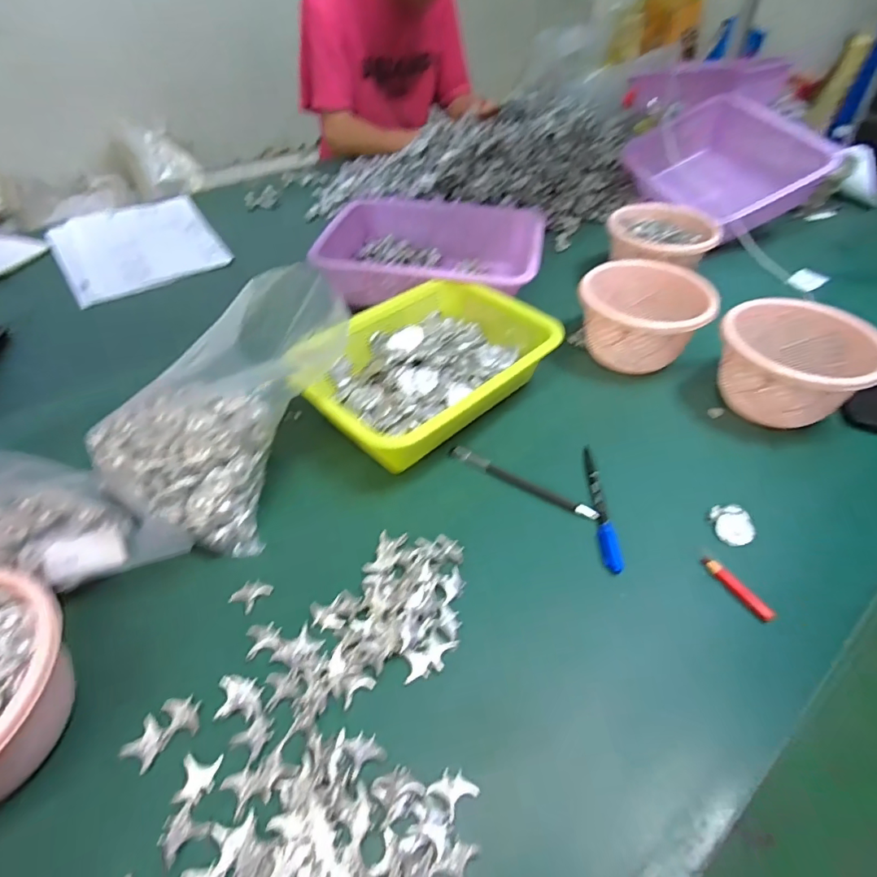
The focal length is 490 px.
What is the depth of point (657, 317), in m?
0.557
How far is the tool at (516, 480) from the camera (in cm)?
48.5
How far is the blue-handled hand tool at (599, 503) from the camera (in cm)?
45.9
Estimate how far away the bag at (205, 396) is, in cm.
45.7
